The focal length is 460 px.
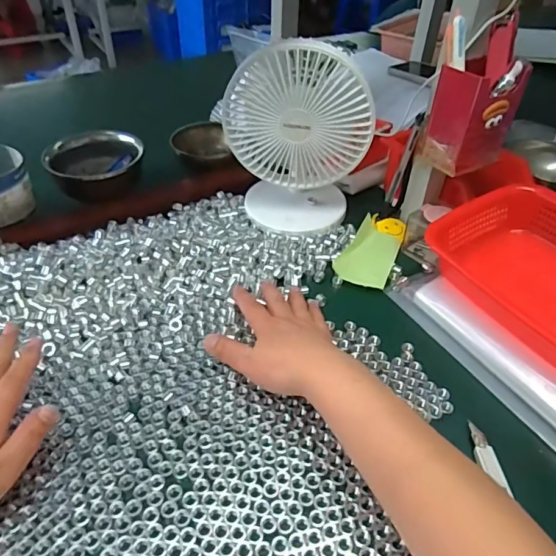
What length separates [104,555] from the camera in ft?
1.033

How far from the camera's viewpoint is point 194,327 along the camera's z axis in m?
0.465

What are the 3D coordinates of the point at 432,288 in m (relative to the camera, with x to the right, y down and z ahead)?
(0.165, 0.011, 0.492)

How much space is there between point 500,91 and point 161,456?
450 mm

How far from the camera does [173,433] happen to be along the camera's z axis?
381 millimetres

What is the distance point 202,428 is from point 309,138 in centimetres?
32.6

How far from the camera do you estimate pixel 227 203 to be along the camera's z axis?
61.7cm

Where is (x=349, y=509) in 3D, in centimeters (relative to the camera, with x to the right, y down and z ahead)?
(5.2, 16.9, 33.7)

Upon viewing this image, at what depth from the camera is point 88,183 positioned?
0.603 meters

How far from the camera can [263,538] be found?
322mm

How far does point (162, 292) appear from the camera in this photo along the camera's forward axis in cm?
49.6

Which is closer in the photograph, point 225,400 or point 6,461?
point 6,461

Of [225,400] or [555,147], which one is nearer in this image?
[225,400]

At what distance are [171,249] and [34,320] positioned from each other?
0.508 ft

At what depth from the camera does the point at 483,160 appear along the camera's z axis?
0.484 m

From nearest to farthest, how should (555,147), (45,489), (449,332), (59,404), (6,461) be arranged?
1. (6,461)
2. (45,489)
3. (59,404)
4. (449,332)
5. (555,147)

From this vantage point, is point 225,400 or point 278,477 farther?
point 225,400

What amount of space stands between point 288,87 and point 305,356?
0.290 m

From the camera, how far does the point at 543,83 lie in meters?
1.196

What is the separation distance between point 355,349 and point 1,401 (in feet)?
0.983

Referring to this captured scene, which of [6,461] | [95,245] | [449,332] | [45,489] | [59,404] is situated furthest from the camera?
[95,245]

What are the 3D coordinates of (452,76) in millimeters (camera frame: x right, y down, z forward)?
(163, -188, 432)

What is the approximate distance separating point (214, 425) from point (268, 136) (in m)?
0.316
